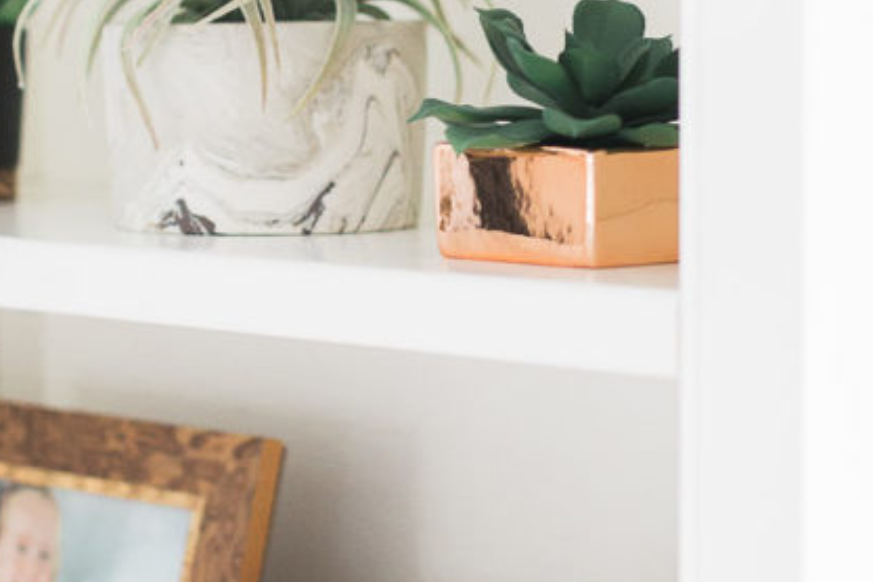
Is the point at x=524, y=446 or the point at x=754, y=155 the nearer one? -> point at x=754, y=155
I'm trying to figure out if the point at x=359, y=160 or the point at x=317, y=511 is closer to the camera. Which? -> point at x=359, y=160
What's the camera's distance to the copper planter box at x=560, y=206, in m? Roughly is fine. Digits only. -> 1.4
